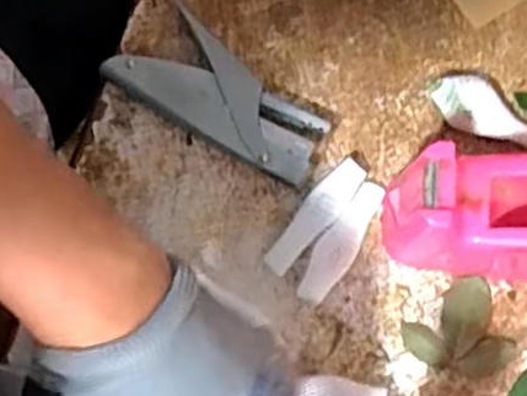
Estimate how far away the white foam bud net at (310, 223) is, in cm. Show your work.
Edge pixels: (361, 166), (266, 263)
Physical size: about 8.9 cm
Size in pixels = sqrt((361 - 266)^2 + (263 - 166)^2) = 136 px
Focal length: about 820 px
Distance = focal length * physical size / size in pixels = 820 * 8.9 / 136 = 53.7 cm
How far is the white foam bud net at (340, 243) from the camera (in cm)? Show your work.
Edge pixels: (381, 188), (300, 298)
Physical size: about 8.9 cm
Size in pixels = sqrt((381 - 300)^2 + (298 - 188)^2) = 137 px
Distance = focal length * physical size / size in pixels = 820 * 8.9 / 137 = 53.3 cm
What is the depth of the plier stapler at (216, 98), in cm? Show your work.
Edge pixels: (119, 54), (306, 187)
Physical size: about 15.3 cm
Size in pixels = sqrt((306 - 119)^2 + (187 - 54)^2) = 229 px
Distance = focal length * physical size / size in pixels = 820 * 15.3 / 229 = 54.8 cm
